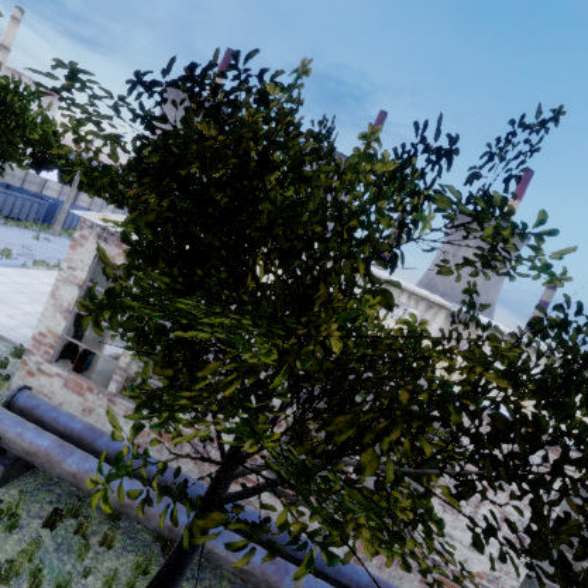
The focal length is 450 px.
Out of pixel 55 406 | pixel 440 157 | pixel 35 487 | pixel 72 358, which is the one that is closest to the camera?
pixel 440 157

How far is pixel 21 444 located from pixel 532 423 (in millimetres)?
8281

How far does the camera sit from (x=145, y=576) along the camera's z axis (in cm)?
788

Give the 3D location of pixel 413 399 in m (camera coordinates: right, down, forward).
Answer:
(0.80, 0.71, 3.05)

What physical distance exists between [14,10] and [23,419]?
3416 inches

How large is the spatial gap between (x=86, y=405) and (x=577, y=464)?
11309mm

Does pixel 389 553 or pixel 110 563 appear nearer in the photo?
pixel 389 553

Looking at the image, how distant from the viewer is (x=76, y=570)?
290 inches

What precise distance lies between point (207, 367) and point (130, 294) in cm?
83

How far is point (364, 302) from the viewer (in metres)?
3.27

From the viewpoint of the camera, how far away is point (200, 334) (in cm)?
241

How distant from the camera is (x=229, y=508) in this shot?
8.83 m

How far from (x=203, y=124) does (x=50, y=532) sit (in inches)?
317

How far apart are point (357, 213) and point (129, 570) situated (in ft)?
25.4

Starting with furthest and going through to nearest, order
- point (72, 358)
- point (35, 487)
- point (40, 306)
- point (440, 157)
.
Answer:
point (40, 306) > point (72, 358) > point (35, 487) > point (440, 157)

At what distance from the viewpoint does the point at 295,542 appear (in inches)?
146

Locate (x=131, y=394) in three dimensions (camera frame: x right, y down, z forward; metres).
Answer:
(-1.44, 0.89, 3.95)

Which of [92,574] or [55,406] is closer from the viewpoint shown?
[92,574]

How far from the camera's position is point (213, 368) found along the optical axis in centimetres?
344

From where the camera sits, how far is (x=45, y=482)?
29.5 feet

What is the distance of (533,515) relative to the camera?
3.12m

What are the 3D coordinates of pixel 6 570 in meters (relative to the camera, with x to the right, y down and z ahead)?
(-4.25, 4.07, 6.50)

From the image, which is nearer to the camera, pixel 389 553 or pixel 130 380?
pixel 389 553
